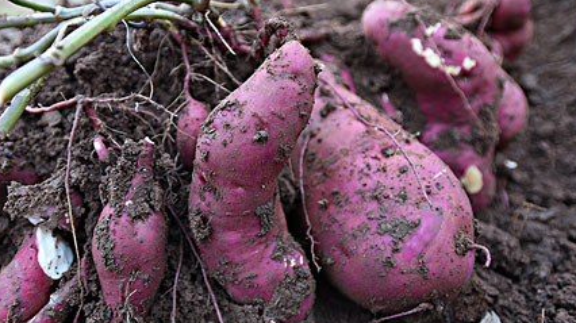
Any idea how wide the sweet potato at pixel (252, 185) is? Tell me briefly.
Maybe 5.0 centimetres.

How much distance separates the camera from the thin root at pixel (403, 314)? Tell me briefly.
That's 31.8 centimetres.

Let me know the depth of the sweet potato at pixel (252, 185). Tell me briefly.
It's about 29.7 centimetres away.

